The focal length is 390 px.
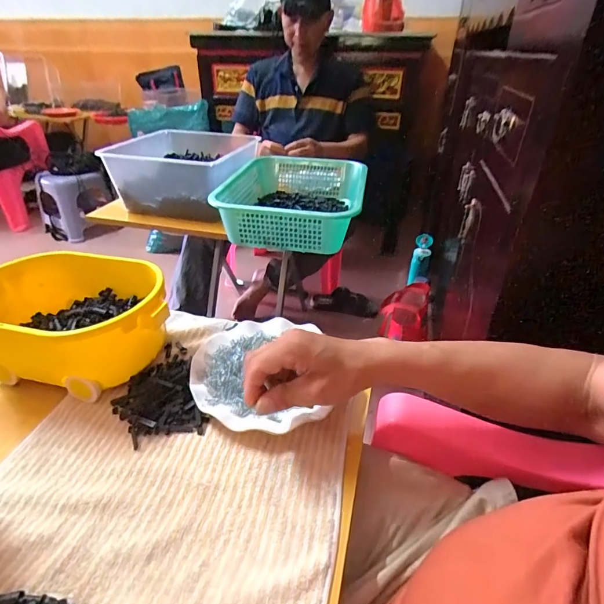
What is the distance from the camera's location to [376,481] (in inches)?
16.03

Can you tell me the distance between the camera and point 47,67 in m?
2.051

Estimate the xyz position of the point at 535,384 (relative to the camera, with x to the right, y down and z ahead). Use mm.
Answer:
(228, 81, 380)

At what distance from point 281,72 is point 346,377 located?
1335mm

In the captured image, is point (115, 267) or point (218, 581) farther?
point (115, 267)

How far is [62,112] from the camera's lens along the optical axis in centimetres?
209.0

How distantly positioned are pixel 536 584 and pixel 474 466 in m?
0.219

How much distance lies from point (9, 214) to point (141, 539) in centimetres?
231.1

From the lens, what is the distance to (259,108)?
1435 millimetres

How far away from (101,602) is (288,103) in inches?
58.15

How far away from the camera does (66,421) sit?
424mm

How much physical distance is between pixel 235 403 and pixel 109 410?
14.5cm

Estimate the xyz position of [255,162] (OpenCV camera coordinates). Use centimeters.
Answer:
(-11.5, -34.6, 96.3)

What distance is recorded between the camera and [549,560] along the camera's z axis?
0.733 feet

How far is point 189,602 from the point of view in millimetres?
293

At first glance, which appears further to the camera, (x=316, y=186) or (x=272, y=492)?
(x=316, y=186)

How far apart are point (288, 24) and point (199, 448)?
1.413 meters

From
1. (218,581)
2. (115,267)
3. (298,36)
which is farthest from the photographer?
(298,36)

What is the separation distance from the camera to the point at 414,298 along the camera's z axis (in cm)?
115.0

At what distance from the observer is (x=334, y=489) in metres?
0.371

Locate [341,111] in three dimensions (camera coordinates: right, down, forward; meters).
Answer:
(0.145, -0.699, 1.426)

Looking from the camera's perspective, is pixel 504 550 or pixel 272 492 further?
pixel 272 492

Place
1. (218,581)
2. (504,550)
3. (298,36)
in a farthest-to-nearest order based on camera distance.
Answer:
(298,36)
(218,581)
(504,550)
